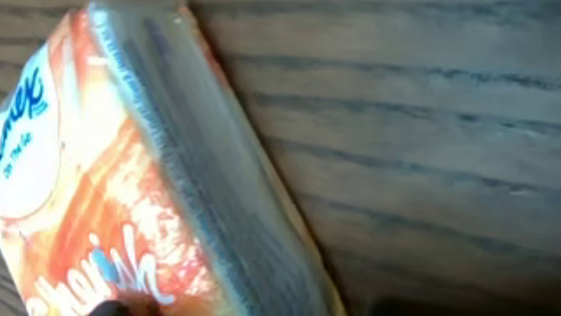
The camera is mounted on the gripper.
Depth reading at point (304, 32)?
a. 9.5cm b. 14.9cm

a

Tell me how far into the scene point (211, 251) sits, measured from the camera.
a. 8.2cm b. 13.4cm c. 35.3cm d. 21.7cm

a

Report the point-to-point distance between point (281, 281) and point (395, 90).
a. 3.5cm b. 4.9cm

a

What's the camera depth reading for point (188, 294)?
a. 13.6cm b. 3.1cm c. 8.3cm d. 5.1cm

c

